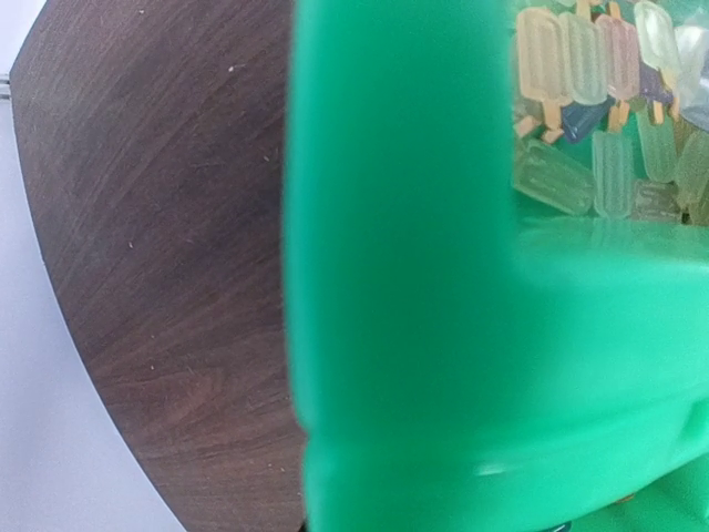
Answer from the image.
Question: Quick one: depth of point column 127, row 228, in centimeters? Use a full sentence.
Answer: From where the picture was taken, point column 127, row 228 is about 21.2cm away.

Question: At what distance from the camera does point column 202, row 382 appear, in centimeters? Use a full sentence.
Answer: The distance from the camera to point column 202, row 382 is 21.4cm.

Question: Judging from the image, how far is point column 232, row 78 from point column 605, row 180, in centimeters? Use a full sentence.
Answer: Going straight from point column 232, row 78 to point column 605, row 180 covers 17.5cm.

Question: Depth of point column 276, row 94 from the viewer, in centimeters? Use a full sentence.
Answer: In this image, the depth of point column 276, row 94 is roughly 16.1cm.

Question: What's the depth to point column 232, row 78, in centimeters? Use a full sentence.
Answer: Along the camera's viewing axis, point column 232, row 78 is 16.7cm out.

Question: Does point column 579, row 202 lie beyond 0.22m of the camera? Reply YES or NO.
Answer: NO

